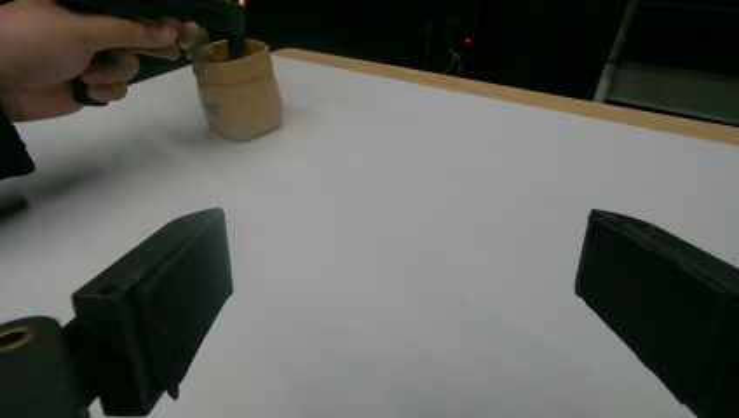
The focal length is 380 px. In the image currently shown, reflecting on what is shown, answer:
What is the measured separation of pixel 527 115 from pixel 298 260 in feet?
0.907

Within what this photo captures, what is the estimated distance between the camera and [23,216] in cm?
28.4

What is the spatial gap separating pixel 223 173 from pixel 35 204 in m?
0.146

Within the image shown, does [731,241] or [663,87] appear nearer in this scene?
[731,241]

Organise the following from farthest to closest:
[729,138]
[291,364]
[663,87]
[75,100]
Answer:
[663,87] → [729,138] → [75,100] → [291,364]

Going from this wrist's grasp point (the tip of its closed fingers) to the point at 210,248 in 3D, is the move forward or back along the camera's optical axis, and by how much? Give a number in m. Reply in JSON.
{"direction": "back", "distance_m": 0.032}

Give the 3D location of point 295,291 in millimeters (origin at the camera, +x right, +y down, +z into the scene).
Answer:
(-41, 46, 213)

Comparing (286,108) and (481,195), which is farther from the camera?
(286,108)

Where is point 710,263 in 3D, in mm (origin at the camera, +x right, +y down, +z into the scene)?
(60, 9, 66)

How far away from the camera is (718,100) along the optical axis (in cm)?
125.4

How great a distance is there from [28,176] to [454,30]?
187.9 centimetres

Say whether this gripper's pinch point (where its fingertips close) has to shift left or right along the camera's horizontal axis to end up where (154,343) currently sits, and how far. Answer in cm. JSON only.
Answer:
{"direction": "left", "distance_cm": 4.4}

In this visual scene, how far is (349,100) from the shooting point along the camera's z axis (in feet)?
1.419

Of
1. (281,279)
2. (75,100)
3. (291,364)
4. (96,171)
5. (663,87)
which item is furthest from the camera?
(663,87)

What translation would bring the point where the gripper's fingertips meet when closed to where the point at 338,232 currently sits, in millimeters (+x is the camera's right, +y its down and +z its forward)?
(-28, 7, 139)

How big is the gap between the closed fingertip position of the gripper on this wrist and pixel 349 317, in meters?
0.099

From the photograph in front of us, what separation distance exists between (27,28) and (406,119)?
0.297 meters

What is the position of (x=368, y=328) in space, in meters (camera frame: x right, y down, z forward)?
(0.000, 0.060, 0.192)

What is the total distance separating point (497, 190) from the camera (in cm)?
27.8

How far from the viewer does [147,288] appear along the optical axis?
0.060 meters

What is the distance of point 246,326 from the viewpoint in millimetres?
197

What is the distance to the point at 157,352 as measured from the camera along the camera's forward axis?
62 millimetres

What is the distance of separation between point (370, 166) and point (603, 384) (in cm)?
21.4

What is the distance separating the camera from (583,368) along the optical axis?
169mm

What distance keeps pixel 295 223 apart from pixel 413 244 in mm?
83

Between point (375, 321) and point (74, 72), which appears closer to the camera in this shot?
point (375, 321)

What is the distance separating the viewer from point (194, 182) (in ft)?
1.023
